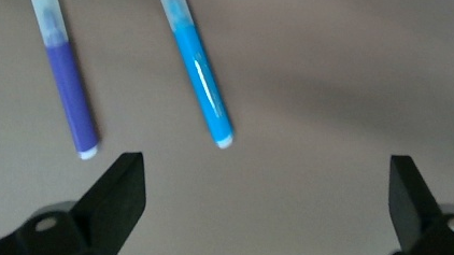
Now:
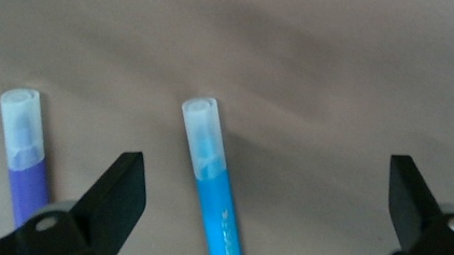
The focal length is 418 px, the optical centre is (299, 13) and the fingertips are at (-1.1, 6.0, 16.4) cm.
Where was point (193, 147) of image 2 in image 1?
[166, 9]
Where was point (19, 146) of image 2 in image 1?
[49, 30]
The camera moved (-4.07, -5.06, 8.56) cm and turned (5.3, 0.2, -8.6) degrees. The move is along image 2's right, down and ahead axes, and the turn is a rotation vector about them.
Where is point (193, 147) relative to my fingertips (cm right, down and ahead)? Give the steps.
Match in image 1: (166, 9)
Lens distortion: small
Corrected for the turn = (166, 9) rotated by (-5.3, -0.2, 8.6) degrees = (163, 28)
Parallax in y = 28 - 147 = -119 px
Pixels from centre = 28 - 13 = 15 px
Depth = (focal length * move down - pixels from centre * move ahead) / parallax = (418 * (-5.06) - 15 * 8.56) / (-119) = (-2115.08 - 128.4) / (-119) = -2243.48 / (-119) = 18.9 cm
Right of the camera = (x - centre x) * depth / focal length = (193 - 299) * 18.9 / 418 = -4.8 cm
Down from the camera = (y - centre y) * depth / focal length = (147 - 13) * 18.9 / 418 = 6.1 cm
From the fingertips = (right, down, depth) - fingertips = (-4.8, 6.1, 18.9) - (-1.1, 6.0, 16.4) = (-3.7, 0.1, 2.5) cm
Between the fingers? no
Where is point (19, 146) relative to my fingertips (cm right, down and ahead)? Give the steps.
Match in image 1: (49, 30)
Lens distortion: small
Corrected for the turn = (49, 30) rotated by (-5.3, -0.2, 8.6) degrees = (43, 31)
Parallax in y = 31 - 146 = -115 px
Pixels from centre = 31 - 13 = 18 px
Depth = (focal length * move down - pixels from centre * move ahead) / parallax = (418 * (-5.06) - 18 * 8.56) / (-115) = (-2115.08 - 154.08) / (-115) = -2269.16 / (-115) = 19.7 cm
Right of the camera ~ -13.4 cm
Down from the camera ~ 6.4 cm
From the fingertips = (right, down, depth) - fingertips = (-13.4, 6.4, 19.7) - (-1.1, 6.0, 16.4) = (-12.3, 0.4, 3.3) cm
Between the fingers? no
